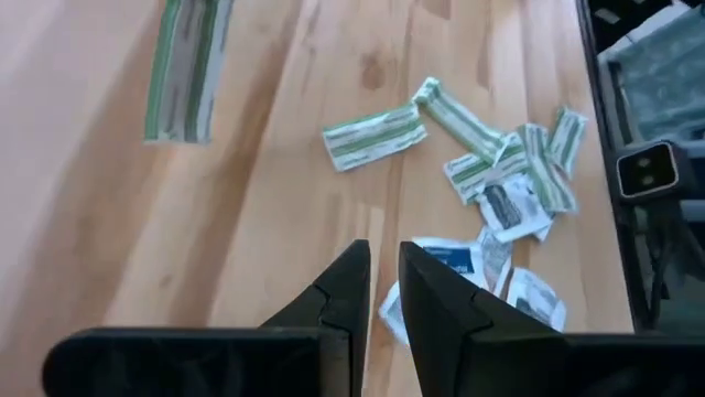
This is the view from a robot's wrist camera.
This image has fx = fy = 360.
The spot at pixel (x=535, y=105) appears at a camera distance of 34 cm.
Along the camera's viewing axis, the spot at pixel (x=47, y=275) is 16 cm out.
Measured from the camera, the spot at pixel (x=153, y=293) is 17 cm away.
The spot at pixel (x=201, y=294) is at a depth of 18 cm.
The depth of the spot at pixel (x=372, y=362) is 20 cm.
From where the picture was taken, the spot at pixel (x=442, y=294) is about 7 cm away.
